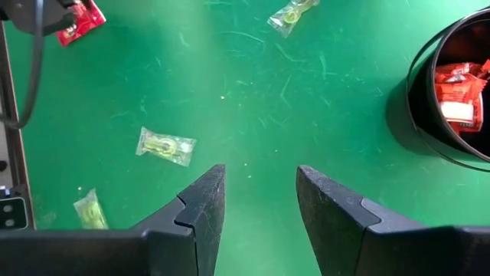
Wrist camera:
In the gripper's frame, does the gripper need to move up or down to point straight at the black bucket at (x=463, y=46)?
Up
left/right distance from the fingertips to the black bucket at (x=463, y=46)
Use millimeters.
Right 230mm
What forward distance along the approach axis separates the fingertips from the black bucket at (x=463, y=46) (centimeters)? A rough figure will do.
19cm
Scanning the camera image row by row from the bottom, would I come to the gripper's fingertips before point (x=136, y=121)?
Yes
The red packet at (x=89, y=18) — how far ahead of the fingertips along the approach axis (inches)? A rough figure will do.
12in
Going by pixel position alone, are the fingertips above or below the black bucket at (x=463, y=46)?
Below
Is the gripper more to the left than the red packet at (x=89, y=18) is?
No
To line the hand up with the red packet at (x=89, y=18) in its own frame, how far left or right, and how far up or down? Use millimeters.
Left 239mm, then up 91mm
